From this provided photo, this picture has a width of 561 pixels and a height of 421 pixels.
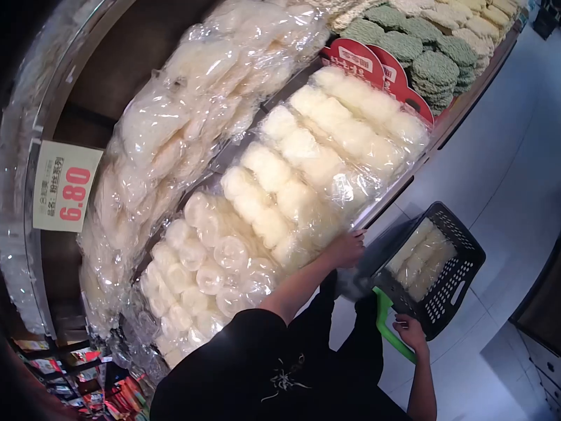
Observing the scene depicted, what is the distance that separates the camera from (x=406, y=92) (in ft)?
1.362

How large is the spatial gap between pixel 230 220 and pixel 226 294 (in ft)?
0.691

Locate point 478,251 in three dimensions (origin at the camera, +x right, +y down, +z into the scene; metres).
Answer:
(0.871, 0.178, 0.640)

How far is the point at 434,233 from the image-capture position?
0.925 metres

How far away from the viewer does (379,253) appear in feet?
4.051

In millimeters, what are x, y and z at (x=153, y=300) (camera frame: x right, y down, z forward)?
(-469, 311, 627)

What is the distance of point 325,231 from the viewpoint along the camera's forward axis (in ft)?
1.761

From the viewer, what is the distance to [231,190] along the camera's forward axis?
654mm

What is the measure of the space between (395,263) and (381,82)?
0.856 m

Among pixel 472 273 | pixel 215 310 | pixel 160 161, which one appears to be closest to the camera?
pixel 160 161

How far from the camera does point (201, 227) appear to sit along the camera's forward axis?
0.564 meters

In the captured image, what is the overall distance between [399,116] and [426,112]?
0.247ft

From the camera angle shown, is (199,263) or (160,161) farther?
(199,263)

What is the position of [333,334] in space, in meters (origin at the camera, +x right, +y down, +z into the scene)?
(0.201, 0.498, 0.745)

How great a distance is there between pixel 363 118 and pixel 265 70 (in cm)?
28.1

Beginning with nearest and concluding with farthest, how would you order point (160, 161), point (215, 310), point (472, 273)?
point (160, 161) < point (215, 310) < point (472, 273)

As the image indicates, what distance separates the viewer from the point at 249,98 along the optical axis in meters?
0.528

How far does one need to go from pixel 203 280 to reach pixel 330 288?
0.979 metres

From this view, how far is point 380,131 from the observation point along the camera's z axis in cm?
47.6

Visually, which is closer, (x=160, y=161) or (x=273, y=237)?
(x=160, y=161)

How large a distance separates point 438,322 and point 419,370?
397 millimetres

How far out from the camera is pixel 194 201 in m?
0.613

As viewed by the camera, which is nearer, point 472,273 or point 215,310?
point 215,310
